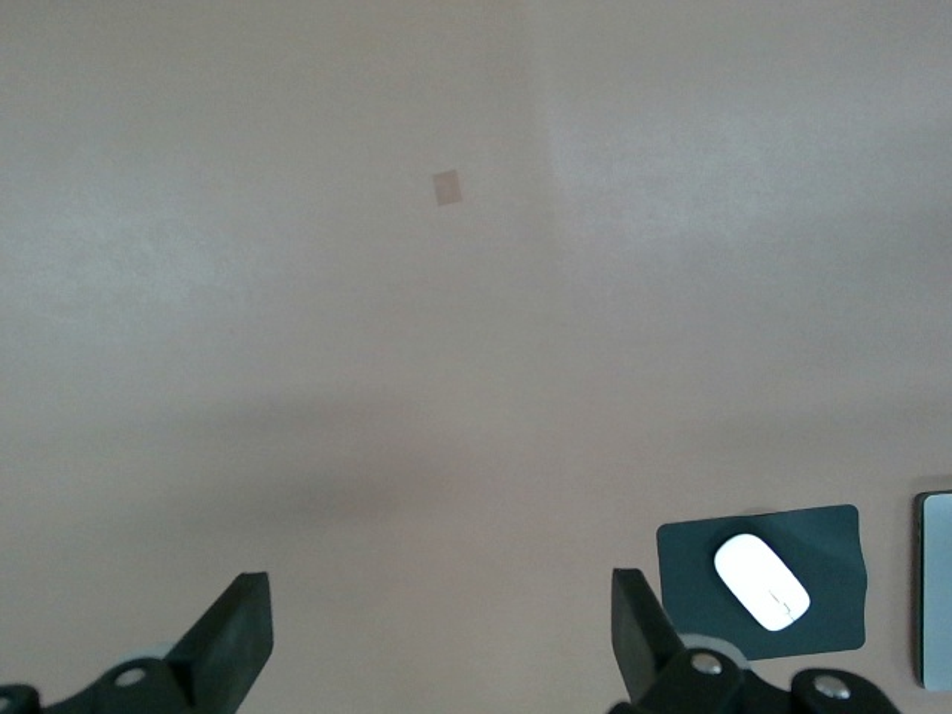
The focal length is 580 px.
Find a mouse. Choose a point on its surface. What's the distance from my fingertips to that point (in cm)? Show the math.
Where the fingertips would meet: at (444, 581), depth ≈ 16.4 cm
Mouse: at (748, 565), depth ≈ 56.5 cm
Ahead = object depth - fingertip depth = 56.5 - 16.4 = 40.1 cm
Right of the fingertips ≈ 27.5 cm
Down from the fingertips ≈ 13.8 cm
Total distance = sqrt(ahead^2 + right^2 + down^2) = sqrt(40.1^2 + 27.5^2 + 13.8^2) = 50.5 cm
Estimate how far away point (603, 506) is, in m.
0.58
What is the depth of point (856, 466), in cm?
57.0
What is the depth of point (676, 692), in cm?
9.7
